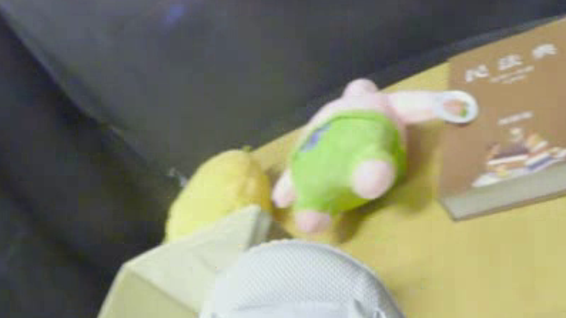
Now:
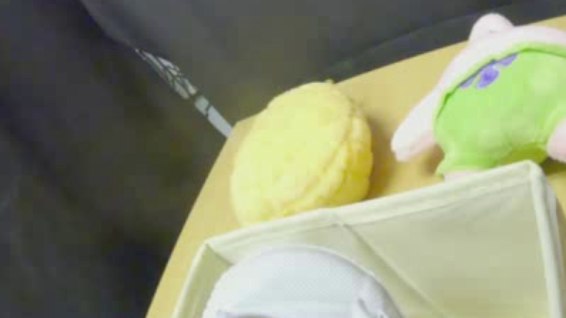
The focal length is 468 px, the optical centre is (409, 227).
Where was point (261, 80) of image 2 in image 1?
[205, 150]
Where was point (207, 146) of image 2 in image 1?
[166, 205]
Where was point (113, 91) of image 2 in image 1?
[90, 161]
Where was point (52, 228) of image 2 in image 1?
[48, 274]
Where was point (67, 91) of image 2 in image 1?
[53, 163]
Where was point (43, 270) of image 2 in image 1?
[43, 307]
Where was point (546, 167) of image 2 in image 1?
[377, 202]
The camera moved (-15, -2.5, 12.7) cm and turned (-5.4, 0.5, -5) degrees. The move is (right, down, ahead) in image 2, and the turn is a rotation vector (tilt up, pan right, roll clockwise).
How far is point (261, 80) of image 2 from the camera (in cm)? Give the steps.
In image 1: (205, 150)
Lens distortion: too large to triangulate
Depth by eye ≈ 80.0 cm
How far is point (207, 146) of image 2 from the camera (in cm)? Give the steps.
In image 1: (166, 205)
Lens distortion: too large to triangulate
Depth by eye ≈ 85.8 cm
